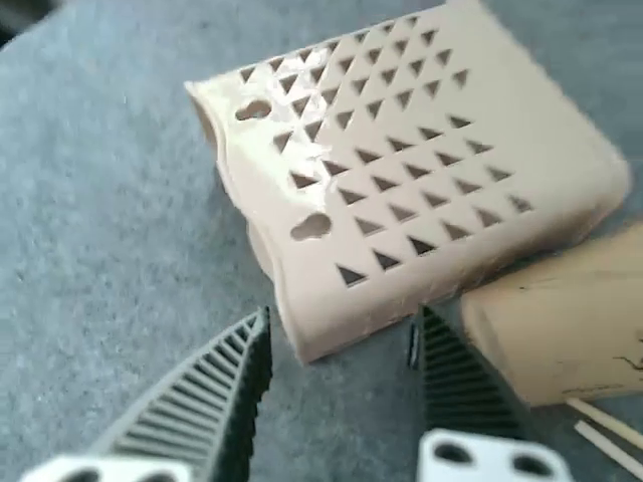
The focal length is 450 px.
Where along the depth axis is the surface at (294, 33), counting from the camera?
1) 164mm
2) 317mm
2)
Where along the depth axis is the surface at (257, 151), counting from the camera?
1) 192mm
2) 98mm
1)
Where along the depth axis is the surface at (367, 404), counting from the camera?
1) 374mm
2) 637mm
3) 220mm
3)
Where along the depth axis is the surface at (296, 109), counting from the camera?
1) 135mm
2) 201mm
2)
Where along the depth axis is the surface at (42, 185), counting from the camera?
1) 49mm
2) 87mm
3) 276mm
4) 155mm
3)
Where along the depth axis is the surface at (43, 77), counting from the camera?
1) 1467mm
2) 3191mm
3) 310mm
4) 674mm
3)
